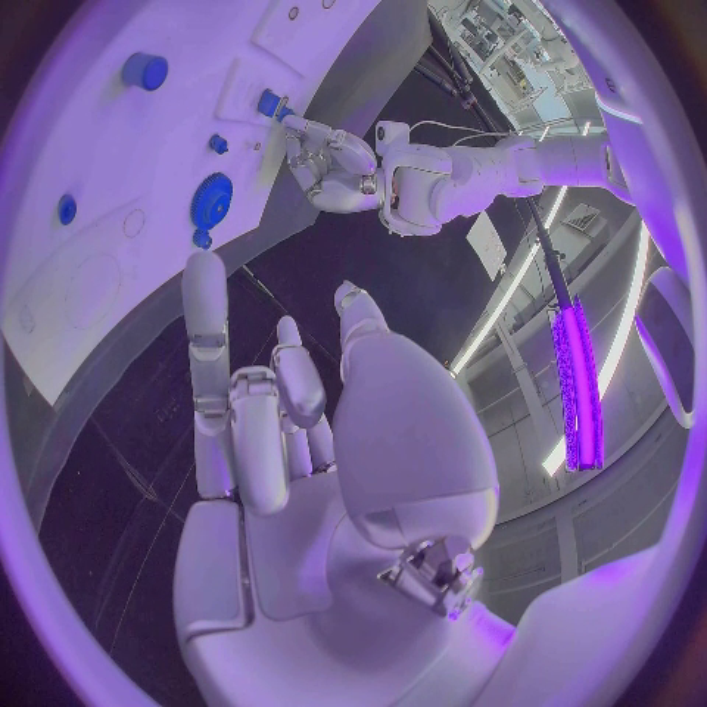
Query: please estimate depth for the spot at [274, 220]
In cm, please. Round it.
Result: I'd say 41 centimetres.
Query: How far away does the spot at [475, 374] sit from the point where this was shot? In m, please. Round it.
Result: I'd estimate 2.86 metres.
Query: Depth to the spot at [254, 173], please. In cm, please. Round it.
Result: It's about 23 centimetres away.
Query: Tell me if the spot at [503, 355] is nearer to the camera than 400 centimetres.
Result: Yes
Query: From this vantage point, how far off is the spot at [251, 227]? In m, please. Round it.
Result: Maybe 0.33 metres.
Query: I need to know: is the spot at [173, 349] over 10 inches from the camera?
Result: Yes
